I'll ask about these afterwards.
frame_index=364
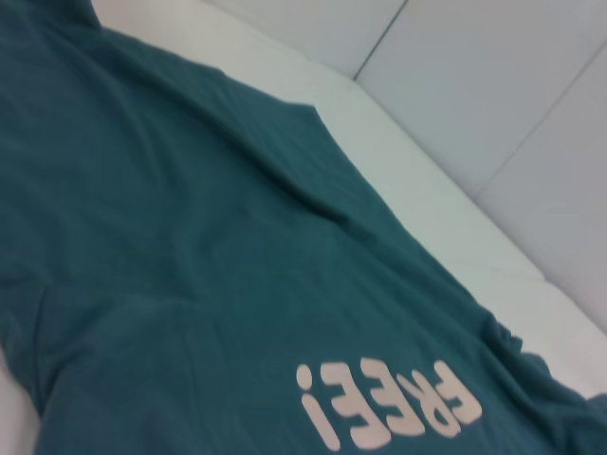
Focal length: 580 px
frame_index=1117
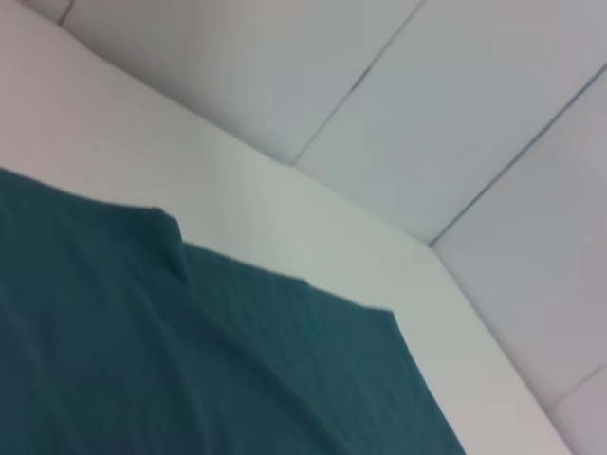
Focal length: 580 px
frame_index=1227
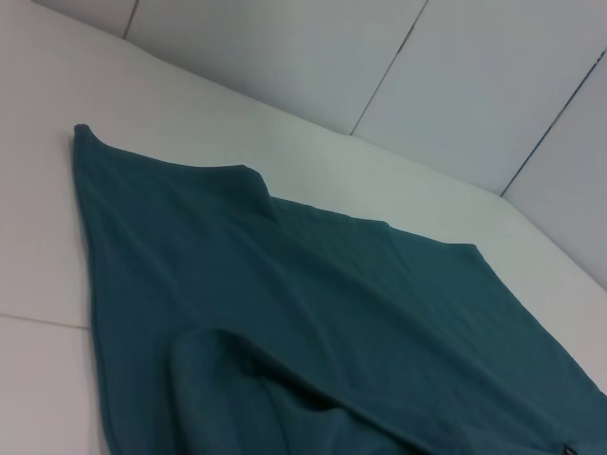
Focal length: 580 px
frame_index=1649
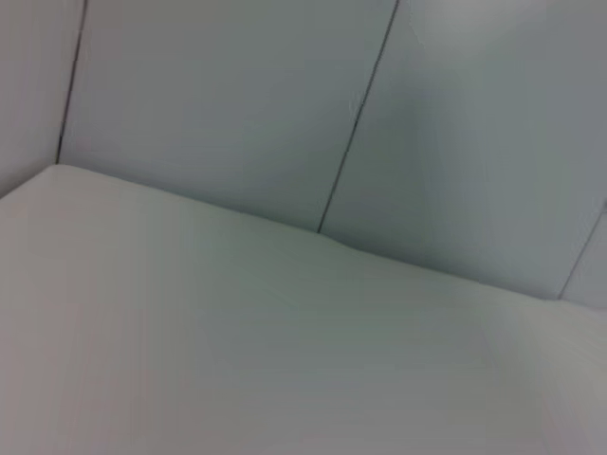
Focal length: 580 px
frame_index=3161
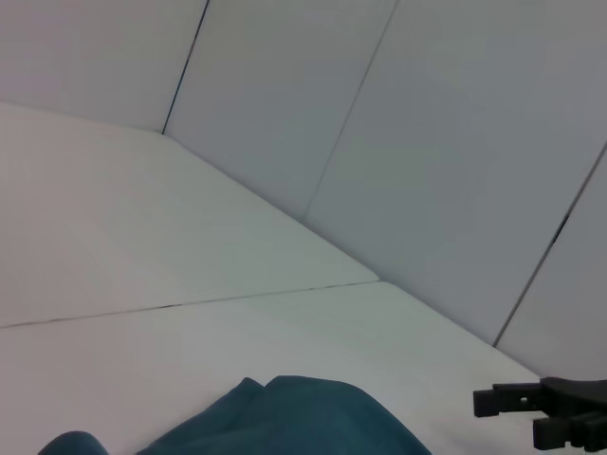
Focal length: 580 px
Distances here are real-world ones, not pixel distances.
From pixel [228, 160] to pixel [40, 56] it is 369 mm.
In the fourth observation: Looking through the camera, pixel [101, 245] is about 612 mm away.
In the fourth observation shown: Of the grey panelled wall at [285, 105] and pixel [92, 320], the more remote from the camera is the grey panelled wall at [285, 105].
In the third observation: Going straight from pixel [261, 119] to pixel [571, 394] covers 511 mm.
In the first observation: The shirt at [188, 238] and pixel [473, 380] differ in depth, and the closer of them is the shirt at [188, 238].
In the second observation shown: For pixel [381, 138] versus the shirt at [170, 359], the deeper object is pixel [381, 138].
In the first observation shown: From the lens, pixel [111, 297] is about 256 mm away.
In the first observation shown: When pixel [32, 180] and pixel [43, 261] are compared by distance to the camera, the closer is pixel [43, 261].
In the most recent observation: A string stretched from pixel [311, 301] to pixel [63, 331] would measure 329 mm.
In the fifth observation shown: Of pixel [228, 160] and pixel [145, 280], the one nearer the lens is pixel [145, 280].
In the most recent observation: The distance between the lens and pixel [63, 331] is 435 mm.
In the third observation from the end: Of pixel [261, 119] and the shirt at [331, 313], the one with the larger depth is pixel [261, 119].
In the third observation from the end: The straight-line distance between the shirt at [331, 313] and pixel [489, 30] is 703 mm.
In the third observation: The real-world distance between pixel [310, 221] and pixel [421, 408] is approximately 227 mm.
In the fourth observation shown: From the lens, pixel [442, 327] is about 683 mm away.
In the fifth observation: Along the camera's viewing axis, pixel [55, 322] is 440 mm out.
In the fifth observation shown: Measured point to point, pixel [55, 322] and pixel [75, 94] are 688 mm apart.
